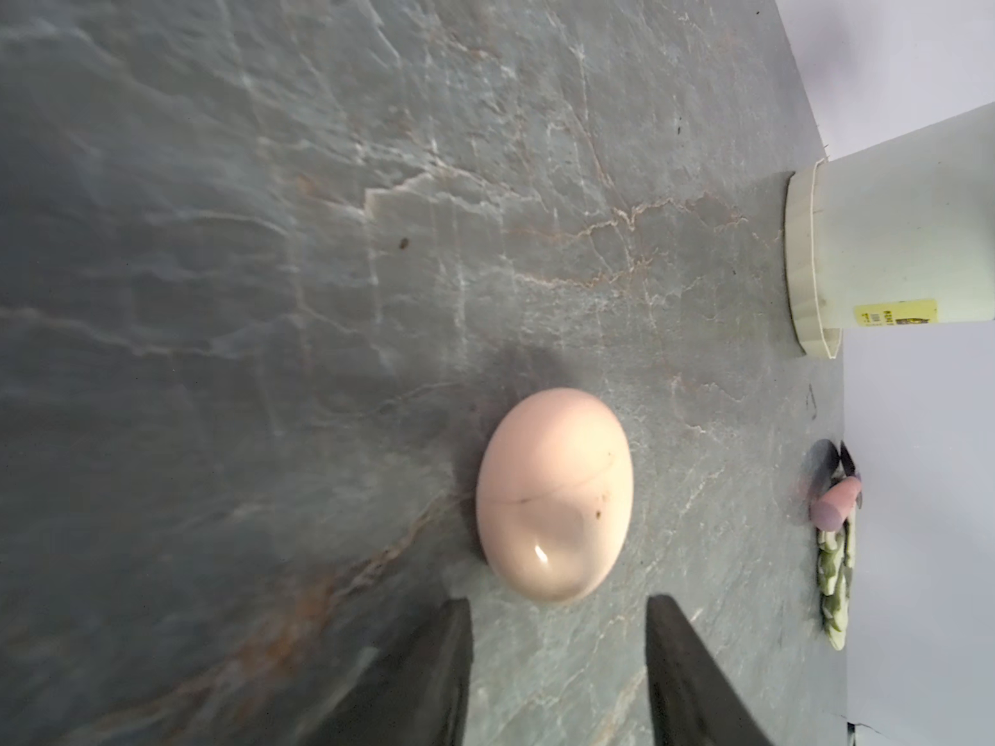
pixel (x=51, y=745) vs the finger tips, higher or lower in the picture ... lower
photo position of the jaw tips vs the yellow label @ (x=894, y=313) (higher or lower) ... lower
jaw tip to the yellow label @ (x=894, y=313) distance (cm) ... 37.7
